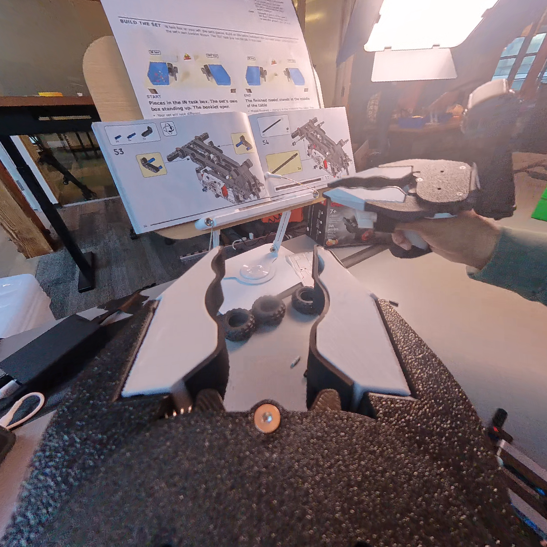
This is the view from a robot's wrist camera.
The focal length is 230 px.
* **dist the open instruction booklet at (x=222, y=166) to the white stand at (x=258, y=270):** 21.9 cm
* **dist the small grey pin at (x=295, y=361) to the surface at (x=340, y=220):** 34.3 cm
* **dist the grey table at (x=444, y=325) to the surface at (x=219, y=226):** 38.4 cm
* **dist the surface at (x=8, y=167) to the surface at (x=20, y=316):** 280.6 cm
